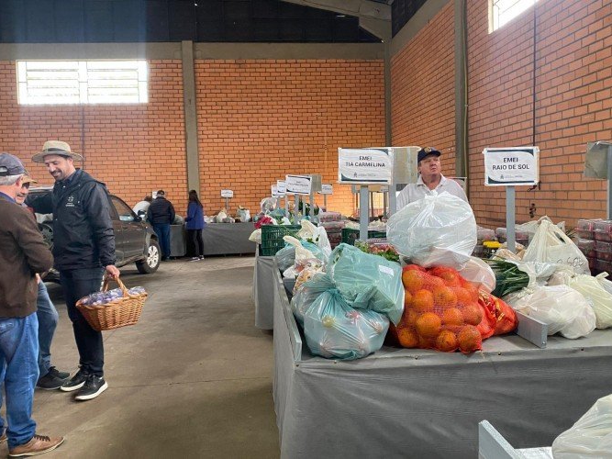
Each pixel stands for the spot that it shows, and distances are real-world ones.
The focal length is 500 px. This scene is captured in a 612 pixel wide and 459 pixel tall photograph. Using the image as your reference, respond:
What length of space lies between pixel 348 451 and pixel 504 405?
620 mm

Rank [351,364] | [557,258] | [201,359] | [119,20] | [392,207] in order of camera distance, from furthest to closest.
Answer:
[119,20]
[201,359]
[392,207]
[557,258]
[351,364]

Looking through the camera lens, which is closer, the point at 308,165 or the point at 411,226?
the point at 411,226

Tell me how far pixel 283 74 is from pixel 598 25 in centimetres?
821

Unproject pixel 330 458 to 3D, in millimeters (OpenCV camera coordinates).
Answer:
(93, 860, 1859)

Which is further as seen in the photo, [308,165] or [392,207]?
[308,165]

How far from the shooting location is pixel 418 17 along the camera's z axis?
31.1ft

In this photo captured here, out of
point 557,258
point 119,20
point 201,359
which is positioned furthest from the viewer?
point 119,20

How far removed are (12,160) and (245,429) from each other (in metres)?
2.04

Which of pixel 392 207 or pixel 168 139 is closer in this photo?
pixel 392 207

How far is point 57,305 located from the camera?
6785mm

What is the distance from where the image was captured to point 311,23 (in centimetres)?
1188

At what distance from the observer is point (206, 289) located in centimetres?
752

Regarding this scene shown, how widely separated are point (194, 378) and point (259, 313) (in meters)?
1.25

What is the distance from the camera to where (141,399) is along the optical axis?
3.50 meters

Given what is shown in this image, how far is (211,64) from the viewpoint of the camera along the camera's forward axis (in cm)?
1184

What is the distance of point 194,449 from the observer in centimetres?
279

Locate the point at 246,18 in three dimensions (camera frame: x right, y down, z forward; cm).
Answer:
(-141, -499, 1172)

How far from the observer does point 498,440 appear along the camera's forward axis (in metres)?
0.99

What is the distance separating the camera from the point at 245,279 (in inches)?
325

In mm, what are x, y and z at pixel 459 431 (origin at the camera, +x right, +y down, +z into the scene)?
(589, 774, 1903)

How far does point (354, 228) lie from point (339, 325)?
87.9 inches

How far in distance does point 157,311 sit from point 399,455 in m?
4.83
